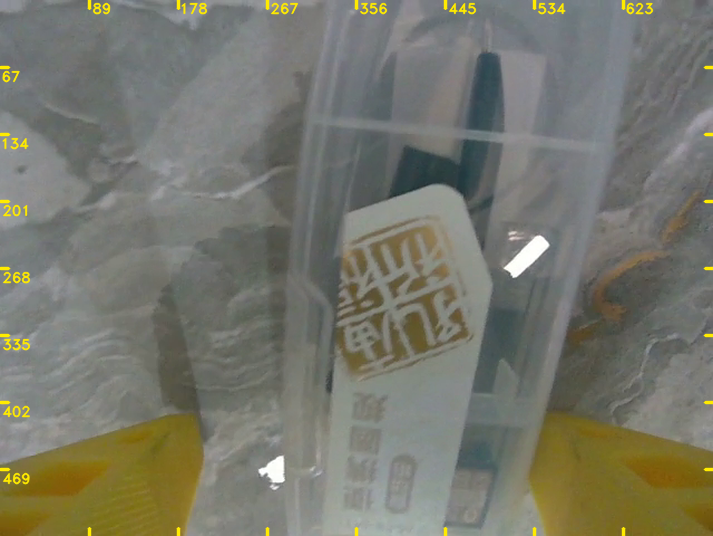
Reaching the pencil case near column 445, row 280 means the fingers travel 0.01 meters to the right, 0.04 meters up and 0.01 meters back.
